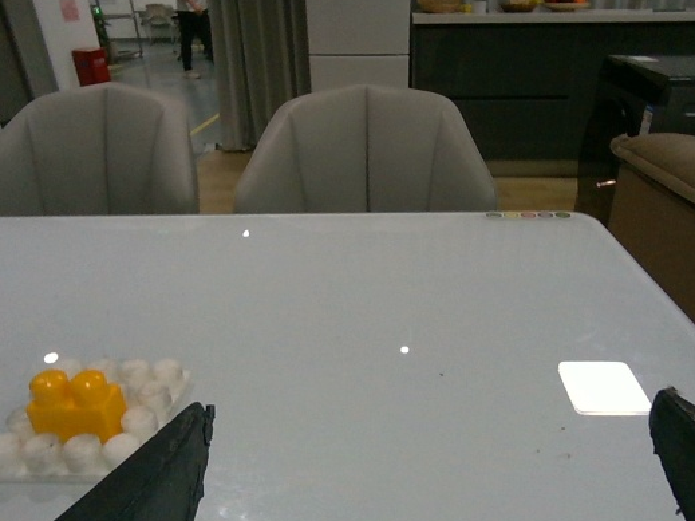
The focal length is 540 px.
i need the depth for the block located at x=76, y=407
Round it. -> Roughly 42 centimetres.
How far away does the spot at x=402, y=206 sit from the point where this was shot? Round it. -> Roughly 104 centimetres.
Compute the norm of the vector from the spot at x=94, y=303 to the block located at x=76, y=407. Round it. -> Roughly 28 centimetres.
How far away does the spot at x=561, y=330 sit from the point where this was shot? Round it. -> Roughly 58 centimetres.
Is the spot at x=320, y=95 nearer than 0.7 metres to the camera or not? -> Nope.
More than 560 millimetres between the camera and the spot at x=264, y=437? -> Nope.
